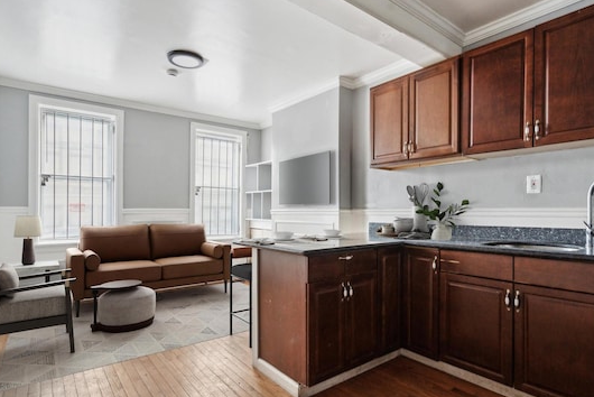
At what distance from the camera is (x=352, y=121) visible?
4.20m

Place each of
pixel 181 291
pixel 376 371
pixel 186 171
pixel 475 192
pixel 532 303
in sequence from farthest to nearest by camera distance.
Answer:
pixel 186 171 > pixel 181 291 > pixel 475 192 > pixel 376 371 > pixel 532 303

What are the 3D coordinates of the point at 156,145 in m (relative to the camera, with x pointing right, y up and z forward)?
(-2.20, 0.83, 5.61)

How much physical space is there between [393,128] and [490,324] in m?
1.82

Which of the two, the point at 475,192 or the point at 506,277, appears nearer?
the point at 506,277

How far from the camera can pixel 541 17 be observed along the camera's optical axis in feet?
8.14

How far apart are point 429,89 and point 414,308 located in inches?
71.2

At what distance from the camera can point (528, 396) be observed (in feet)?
6.38

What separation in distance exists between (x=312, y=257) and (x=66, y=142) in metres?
4.58

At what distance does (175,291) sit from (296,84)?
3256 mm

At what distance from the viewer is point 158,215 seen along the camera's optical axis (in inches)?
221

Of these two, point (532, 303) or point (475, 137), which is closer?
point (532, 303)

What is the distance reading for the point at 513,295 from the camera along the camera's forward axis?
1989mm

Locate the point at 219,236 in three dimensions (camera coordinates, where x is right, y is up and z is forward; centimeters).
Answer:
(-138, -68, 628)

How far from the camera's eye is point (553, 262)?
184cm

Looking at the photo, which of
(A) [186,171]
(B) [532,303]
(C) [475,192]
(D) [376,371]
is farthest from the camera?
(A) [186,171]

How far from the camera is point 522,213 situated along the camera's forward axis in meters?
2.55

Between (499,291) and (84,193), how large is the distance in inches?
211

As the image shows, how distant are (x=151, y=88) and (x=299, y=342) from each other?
3959mm

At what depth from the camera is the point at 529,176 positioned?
2544mm

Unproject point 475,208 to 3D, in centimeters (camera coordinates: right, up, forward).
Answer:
(154, -8, 288)

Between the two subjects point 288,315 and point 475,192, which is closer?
point 288,315

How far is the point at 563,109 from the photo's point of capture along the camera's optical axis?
212cm
